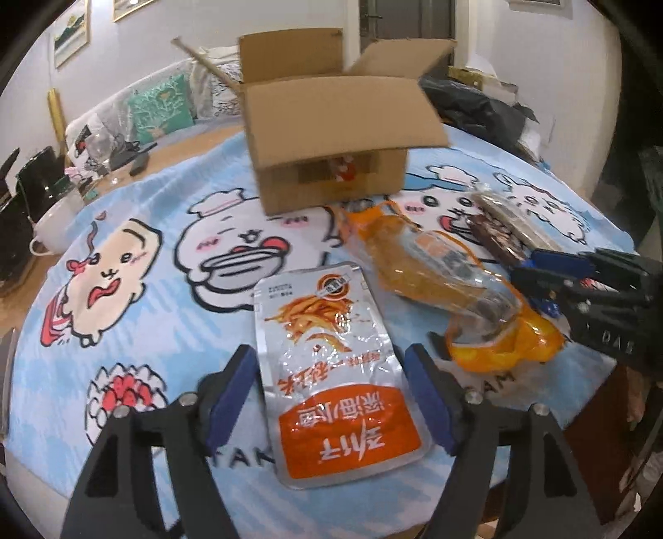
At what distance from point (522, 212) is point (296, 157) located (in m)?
0.246

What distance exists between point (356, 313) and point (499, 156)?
0.405 meters

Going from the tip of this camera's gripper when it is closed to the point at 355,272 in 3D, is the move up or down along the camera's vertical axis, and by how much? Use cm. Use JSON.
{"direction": "up", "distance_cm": 4.0}

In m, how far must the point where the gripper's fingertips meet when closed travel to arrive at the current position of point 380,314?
0.034

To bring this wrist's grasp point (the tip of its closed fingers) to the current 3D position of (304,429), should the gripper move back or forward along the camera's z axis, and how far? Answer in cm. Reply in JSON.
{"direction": "back", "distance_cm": 3.1}

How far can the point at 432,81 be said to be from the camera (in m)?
0.367

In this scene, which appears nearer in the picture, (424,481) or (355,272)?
(424,481)

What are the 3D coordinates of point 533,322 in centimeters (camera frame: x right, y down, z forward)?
(12.3, 2.5, 11.7)

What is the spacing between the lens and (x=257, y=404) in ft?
0.361

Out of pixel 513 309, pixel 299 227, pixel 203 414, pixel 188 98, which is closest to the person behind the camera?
pixel 203 414

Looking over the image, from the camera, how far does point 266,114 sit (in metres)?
0.126

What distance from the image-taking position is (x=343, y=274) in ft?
0.533

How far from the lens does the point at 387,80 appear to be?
0.465 feet

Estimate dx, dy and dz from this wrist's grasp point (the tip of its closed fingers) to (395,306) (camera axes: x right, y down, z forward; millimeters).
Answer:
(39, -20, 17)

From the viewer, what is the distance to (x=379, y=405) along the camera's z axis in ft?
0.346

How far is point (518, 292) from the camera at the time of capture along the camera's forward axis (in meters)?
0.132

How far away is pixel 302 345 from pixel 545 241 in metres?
0.231

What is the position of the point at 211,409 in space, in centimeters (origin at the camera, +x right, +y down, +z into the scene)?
(-3.9, 4.2, 6.9)

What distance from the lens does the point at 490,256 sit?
17.4cm

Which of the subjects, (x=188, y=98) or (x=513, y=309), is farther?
(x=188, y=98)

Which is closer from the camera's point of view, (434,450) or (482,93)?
(434,450)

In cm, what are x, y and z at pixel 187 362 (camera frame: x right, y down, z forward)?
(-8.3, 4.7, 12.4)

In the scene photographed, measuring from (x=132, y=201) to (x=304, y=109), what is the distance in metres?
0.281

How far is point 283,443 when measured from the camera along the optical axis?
0.316 feet

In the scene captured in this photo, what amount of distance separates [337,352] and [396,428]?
48mm

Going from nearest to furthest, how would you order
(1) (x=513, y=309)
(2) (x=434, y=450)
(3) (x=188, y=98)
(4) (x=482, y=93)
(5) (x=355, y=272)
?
(2) (x=434, y=450), (1) (x=513, y=309), (5) (x=355, y=272), (4) (x=482, y=93), (3) (x=188, y=98)

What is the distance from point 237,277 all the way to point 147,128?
1.605 m
